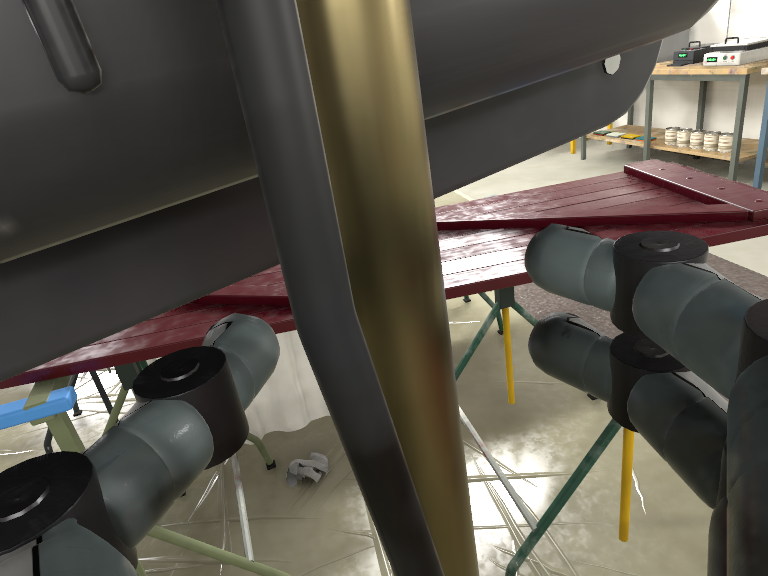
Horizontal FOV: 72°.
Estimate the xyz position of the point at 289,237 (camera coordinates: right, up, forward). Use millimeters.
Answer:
(-13, 7, 72)

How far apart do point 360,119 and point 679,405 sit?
0.07 m

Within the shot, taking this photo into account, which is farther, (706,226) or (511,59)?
(706,226)

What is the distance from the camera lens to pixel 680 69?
4.05 meters

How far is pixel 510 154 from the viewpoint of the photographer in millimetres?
234

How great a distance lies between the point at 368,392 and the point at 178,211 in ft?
0.36

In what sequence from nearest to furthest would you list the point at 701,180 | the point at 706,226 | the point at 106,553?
the point at 106,553 → the point at 706,226 → the point at 701,180

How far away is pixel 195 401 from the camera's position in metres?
0.10

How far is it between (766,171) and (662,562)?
4.01 m

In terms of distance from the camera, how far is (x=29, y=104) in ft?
0.29

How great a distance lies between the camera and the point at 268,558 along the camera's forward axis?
66.77 inches

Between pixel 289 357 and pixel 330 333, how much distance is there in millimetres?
2029

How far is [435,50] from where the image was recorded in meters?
0.13

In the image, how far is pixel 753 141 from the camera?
4225 mm

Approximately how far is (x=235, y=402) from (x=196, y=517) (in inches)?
81.61

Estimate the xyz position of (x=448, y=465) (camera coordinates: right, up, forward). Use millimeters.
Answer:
(14, -39, 115)

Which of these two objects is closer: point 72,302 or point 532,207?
point 72,302

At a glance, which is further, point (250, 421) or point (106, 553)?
point (250, 421)

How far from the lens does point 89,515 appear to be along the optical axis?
0.251 feet

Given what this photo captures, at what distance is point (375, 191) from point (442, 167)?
0.447ft

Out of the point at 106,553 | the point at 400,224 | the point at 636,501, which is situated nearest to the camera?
the point at 106,553

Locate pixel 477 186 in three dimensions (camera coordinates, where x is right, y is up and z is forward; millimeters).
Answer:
(925, 1004, 5201)

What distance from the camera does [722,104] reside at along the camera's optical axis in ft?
14.91
